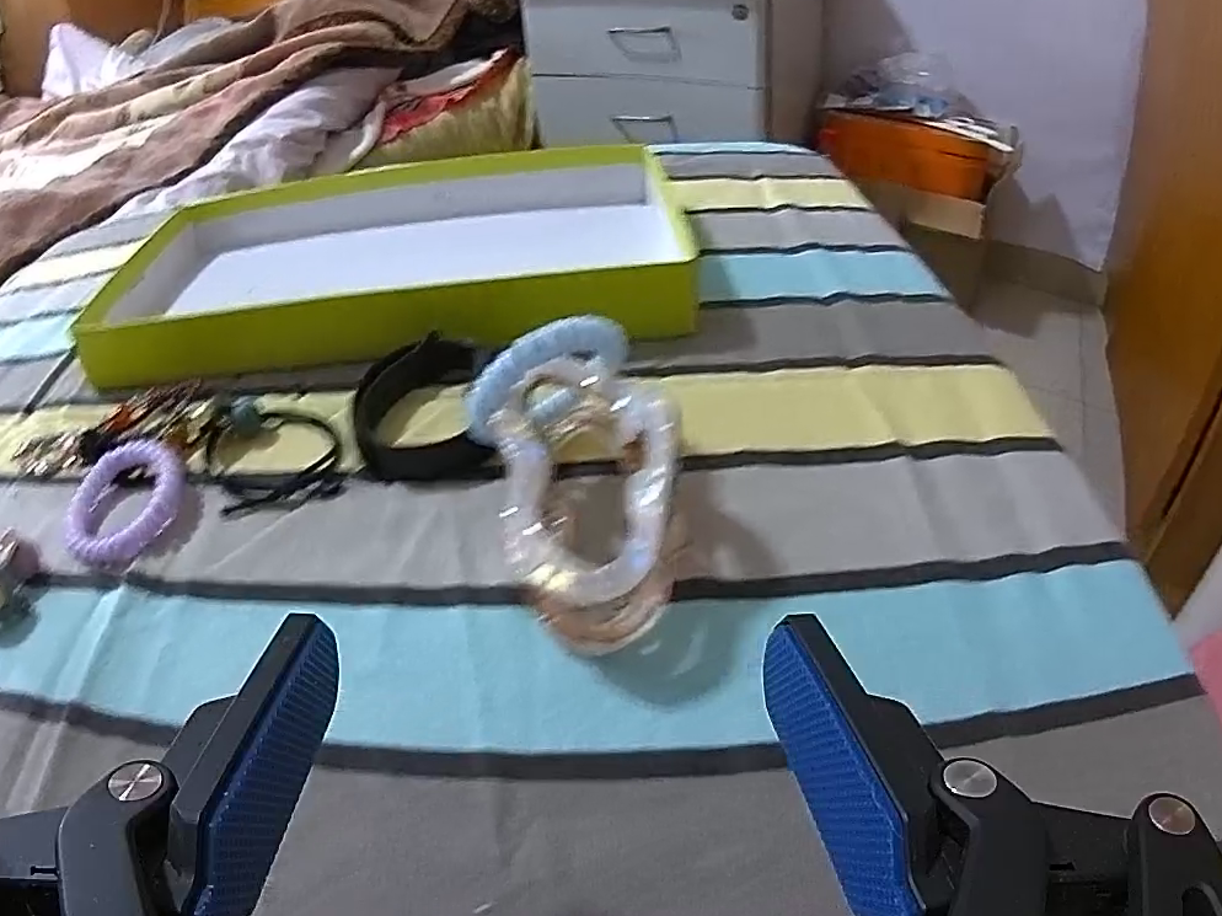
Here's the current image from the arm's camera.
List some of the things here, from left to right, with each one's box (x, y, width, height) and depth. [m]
purple coiled hair tie: [65, 439, 121, 133], 0.223 m
green and white tray: [73, 145, 625, 245], 0.376 m
light blue hair tie: [465, 316, 163, 130], 0.221 m

